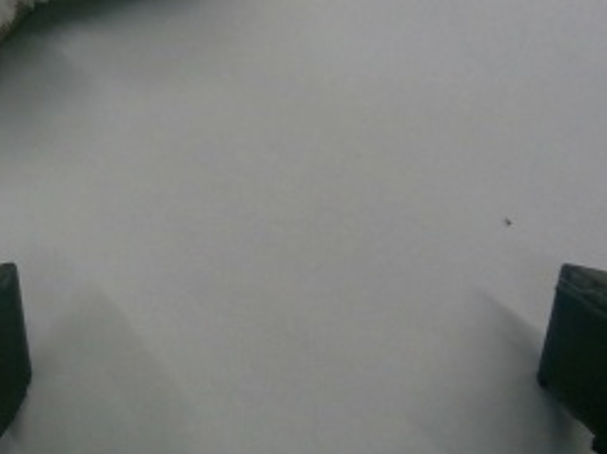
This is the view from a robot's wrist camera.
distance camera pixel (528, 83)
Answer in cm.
13.9
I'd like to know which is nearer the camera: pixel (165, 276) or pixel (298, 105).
pixel (165, 276)
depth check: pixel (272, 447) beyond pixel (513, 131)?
No.
